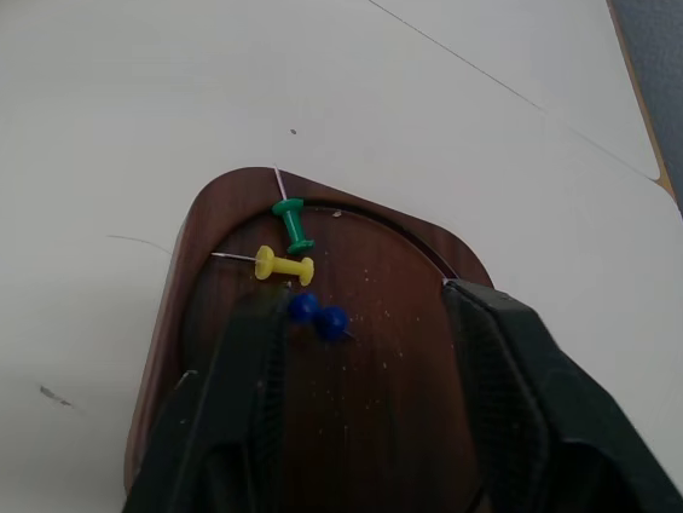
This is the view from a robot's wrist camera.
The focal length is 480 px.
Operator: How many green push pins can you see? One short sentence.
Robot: There is one green push pin.
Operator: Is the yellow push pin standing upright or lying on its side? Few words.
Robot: Lying on its side
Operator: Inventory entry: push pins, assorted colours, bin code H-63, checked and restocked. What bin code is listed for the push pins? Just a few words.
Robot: Bin code H-63
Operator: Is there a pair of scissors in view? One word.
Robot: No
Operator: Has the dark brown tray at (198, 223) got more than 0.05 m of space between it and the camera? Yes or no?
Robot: yes
